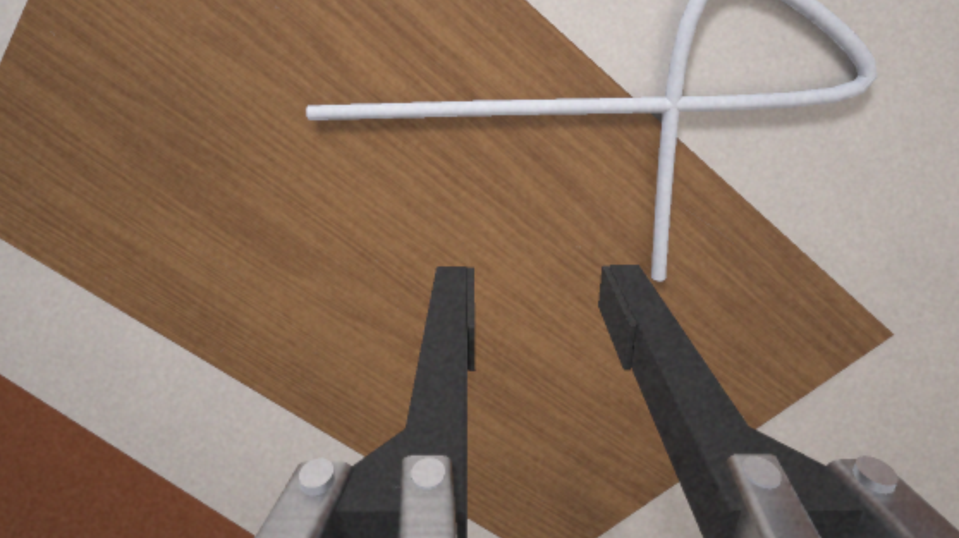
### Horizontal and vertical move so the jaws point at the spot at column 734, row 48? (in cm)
9.0 right, 4.5 up

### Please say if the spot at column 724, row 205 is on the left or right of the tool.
right

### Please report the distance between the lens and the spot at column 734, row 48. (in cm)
20.8

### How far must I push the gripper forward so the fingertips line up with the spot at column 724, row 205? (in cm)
10.4

